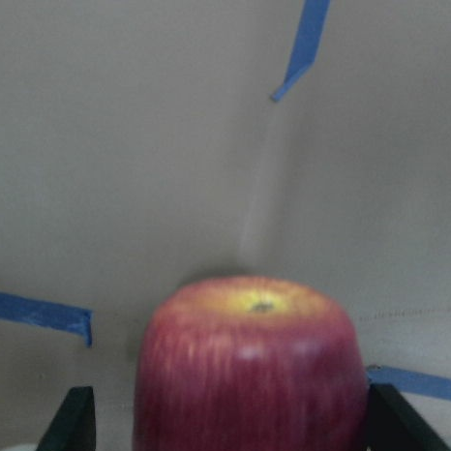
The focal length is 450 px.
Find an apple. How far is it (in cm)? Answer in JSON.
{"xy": [252, 377], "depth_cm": 13.4}
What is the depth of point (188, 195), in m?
0.174
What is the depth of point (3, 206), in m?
0.163
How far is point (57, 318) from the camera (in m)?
0.171
